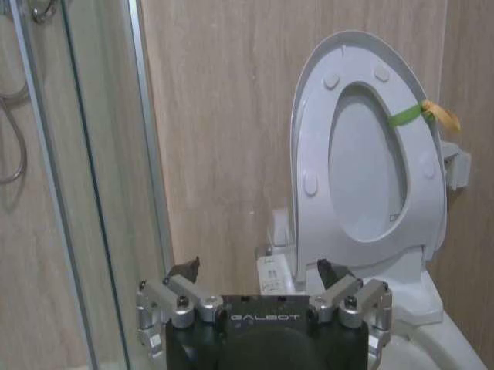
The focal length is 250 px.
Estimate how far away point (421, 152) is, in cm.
61.7
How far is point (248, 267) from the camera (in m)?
1.021
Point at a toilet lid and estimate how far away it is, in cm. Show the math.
Position in the image: (369, 190)
Endpoints: (291, 157), (440, 152)
Size in pixels = sqrt((440 - 291)**2 + (157 - 152)**2) = 149 px
Real size ~ 37.3 cm
Distance from the camera = focal length * real size / size in pixels = 250 * 37.3 / 149 = 62.6 cm
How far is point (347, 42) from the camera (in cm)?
65.9
